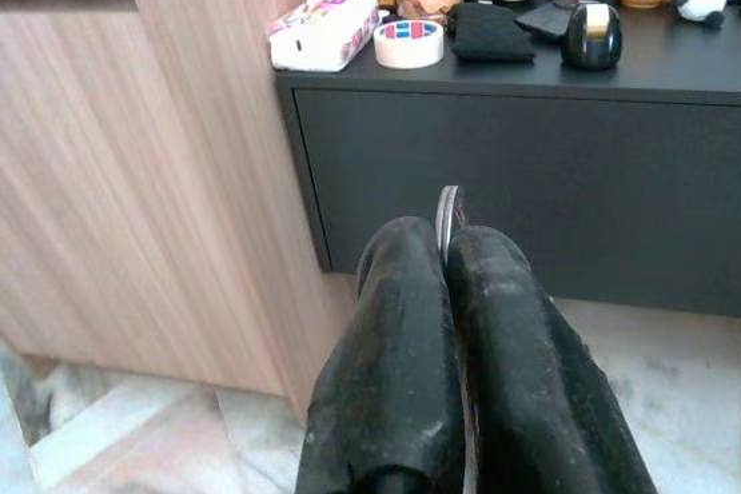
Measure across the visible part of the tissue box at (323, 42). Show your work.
Actual span ≈ 8.5 cm
Edge pixels: (323, 0), (323, 71)
Span in the image = 71 − 0 = 71 px
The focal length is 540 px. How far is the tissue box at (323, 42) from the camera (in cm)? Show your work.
Distance from the camera = focal length × actual span / span in the image = 540 × 8.5 / 71 = 64.6 cm
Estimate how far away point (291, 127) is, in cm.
72.9
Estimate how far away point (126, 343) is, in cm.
88.5
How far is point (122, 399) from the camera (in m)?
0.995
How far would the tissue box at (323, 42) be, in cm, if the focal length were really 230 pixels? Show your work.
Distance from the camera = focal length × actual span / span in the image = 230 × 8.5 / 71 = 27.5 cm
